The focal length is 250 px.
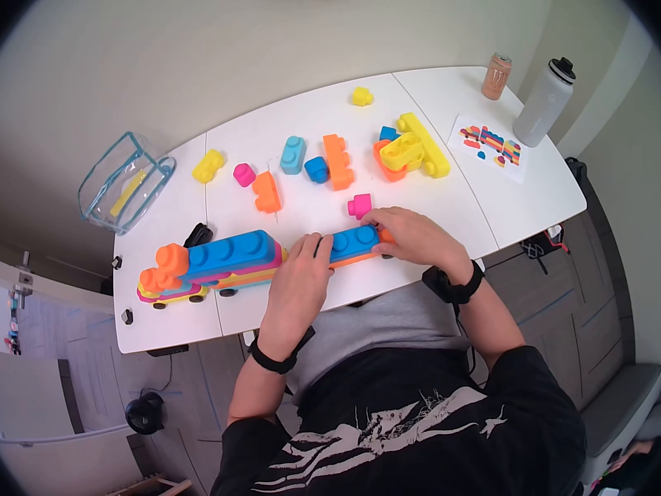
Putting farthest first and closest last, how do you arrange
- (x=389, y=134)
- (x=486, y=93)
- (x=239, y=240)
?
(x=486, y=93) > (x=389, y=134) > (x=239, y=240)

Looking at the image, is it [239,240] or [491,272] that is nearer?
[239,240]

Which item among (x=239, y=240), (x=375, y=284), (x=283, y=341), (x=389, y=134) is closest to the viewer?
(x=283, y=341)

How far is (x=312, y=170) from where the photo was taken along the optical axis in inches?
19.96

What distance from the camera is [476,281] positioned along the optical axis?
12.77 inches

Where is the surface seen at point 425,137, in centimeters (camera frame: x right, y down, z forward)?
(21.0, -24.5, 49.4)

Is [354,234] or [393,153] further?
[393,153]

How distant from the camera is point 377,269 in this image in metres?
0.46

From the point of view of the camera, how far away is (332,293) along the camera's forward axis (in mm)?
474

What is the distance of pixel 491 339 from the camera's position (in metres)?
0.32

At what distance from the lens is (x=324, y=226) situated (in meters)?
0.50

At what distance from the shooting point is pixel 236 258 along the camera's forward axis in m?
0.33

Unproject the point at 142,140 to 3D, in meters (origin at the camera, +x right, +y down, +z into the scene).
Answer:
(-0.465, -0.270, 0.458)

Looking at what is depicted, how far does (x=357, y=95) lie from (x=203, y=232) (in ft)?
1.68

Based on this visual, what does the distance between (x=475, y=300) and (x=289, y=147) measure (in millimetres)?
477

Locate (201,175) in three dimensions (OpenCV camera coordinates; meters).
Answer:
(-0.318, -0.180, 0.552)

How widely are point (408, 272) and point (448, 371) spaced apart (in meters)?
0.20

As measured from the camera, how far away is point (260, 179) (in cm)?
51.2

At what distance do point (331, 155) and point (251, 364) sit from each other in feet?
1.38

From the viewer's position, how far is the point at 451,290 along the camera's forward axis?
14.01 inches

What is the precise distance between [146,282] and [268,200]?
0.29 metres

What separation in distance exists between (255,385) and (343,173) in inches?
16.21

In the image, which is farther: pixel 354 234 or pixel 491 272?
pixel 491 272
